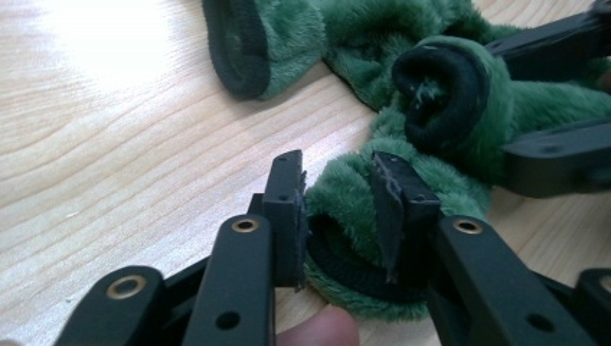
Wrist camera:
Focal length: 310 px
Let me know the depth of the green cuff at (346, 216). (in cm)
9.0 centimeters.

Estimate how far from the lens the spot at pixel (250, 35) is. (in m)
0.122 meters.

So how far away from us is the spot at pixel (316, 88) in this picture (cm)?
14.7 centimeters.

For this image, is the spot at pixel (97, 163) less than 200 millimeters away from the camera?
Yes.

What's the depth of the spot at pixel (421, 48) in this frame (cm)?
9.9 centimeters.

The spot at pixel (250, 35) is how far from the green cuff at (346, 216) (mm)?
81 millimeters.

